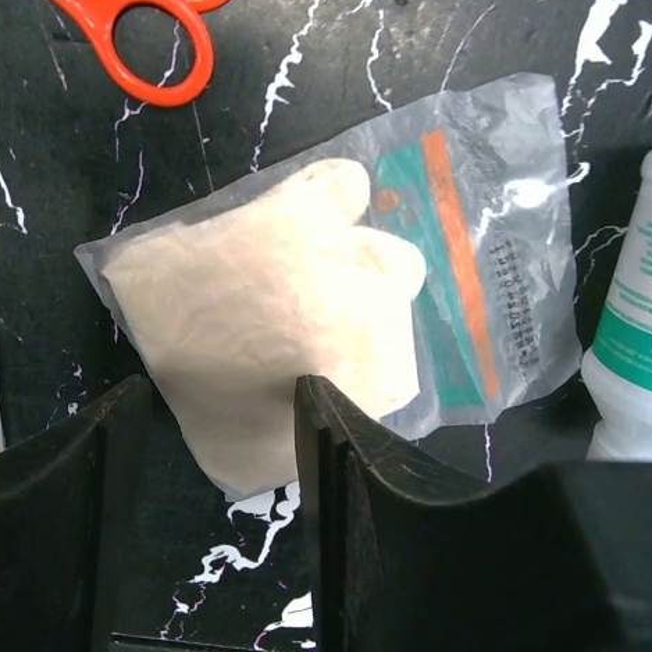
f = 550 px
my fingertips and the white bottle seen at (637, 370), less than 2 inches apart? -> no
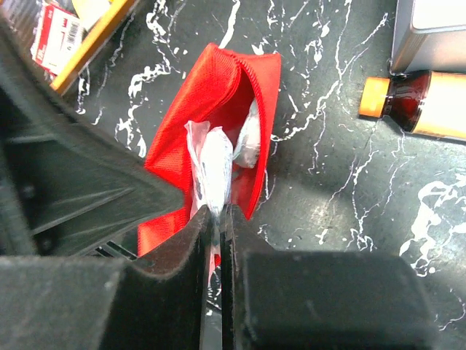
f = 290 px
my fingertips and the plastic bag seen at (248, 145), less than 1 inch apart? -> no
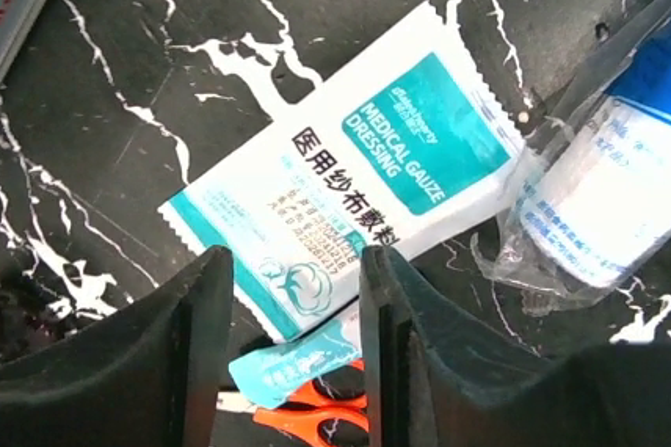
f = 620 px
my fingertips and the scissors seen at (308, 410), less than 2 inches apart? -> no
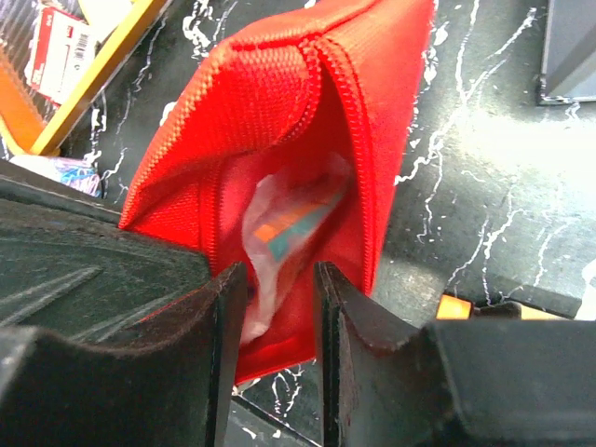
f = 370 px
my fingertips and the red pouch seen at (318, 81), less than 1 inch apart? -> no
